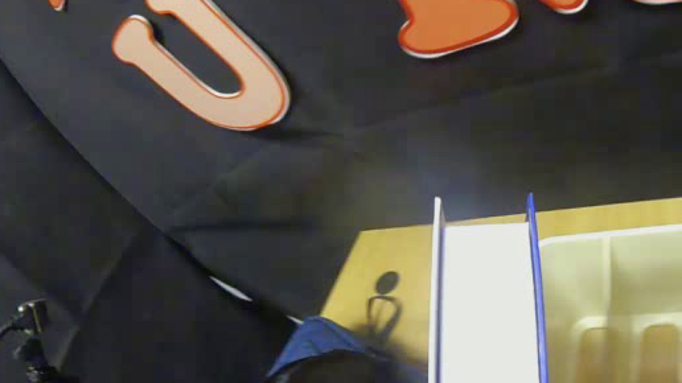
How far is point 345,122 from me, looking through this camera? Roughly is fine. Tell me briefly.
In this image, the depth of point 345,122 is roughly 56 centimeters.

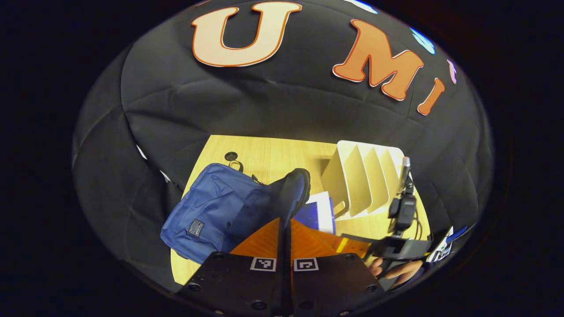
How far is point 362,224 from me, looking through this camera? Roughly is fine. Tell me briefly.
In this image, the depth of point 362,224 is roughly 42 centimeters.

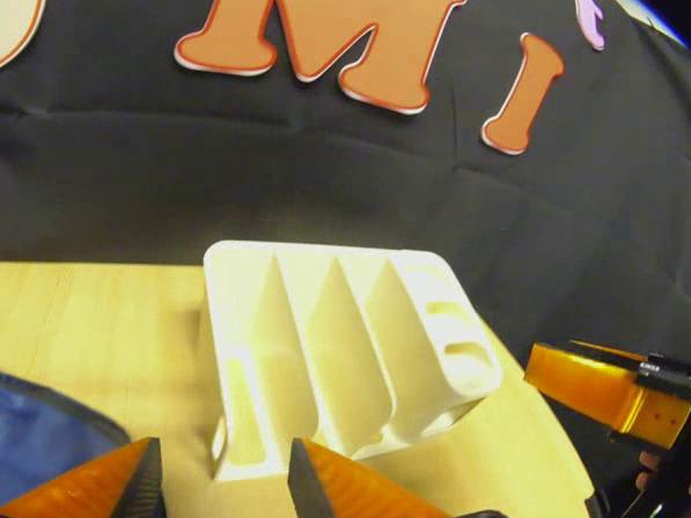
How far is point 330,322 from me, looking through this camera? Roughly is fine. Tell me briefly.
In this image, the depth of point 330,322 is roughly 49 centimeters.

